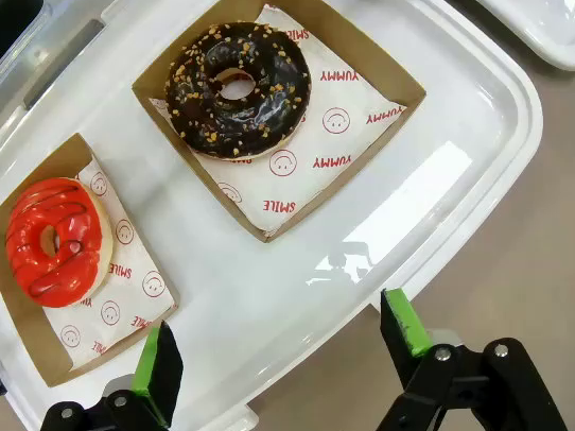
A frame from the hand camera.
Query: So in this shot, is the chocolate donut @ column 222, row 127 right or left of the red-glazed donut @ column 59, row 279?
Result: right
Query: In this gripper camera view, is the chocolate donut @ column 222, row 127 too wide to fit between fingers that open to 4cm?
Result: yes
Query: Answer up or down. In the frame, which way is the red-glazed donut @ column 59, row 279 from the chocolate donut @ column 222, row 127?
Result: down
